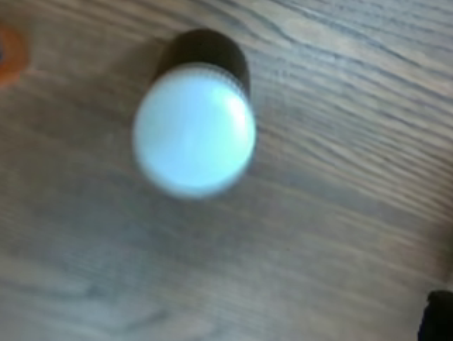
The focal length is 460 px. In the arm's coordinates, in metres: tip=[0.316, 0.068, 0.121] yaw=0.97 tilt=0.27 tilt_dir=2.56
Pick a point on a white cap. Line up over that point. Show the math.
White cap: pixel (194, 123)
Going straight down, the gripper lands at: (201, 166)
Offset right in the picture: about -0.002 m
Offset up in the picture: about 0.036 m
Picture right, in the arm's axes = (cos(yaw), sin(yaw)) = (cos(0.97), sin(0.97)) = (0.565, 0.825)
Picture up, in the arm's axes = (-sin(yaw), cos(yaw)) = (-0.825, 0.565)
Move = offset right * picture right + offset up * picture up = -0.002 * (0.565, 0.825) + 0.036 * (-0.825, 0.565) = (-0.031, 0.019) m
New position = tip + move = (0.316, 0.068) + (-0.031, 0.019) = (0.285, 0.087) m
Distance to move = sqrt((-0.031)^2 + 0.019^2) = 0.036 m
Lined up before moving (within 0.02 m)? 0.036 >= 0.02, so no
